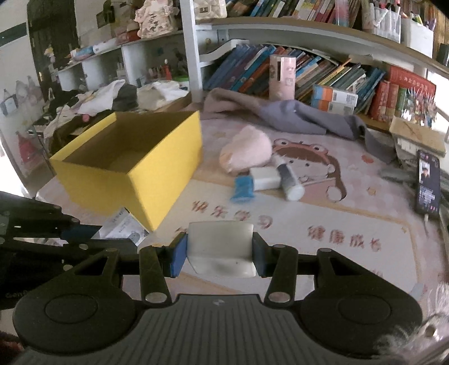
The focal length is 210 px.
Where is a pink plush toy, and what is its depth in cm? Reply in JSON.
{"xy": [250, 148], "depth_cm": 39.1}
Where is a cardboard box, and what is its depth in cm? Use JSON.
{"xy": [114, 179], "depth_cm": 26.4}
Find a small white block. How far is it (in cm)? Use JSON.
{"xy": [265, 178], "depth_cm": 37.5}
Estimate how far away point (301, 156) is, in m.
0.47
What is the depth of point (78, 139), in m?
0.38
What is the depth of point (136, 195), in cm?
27.2
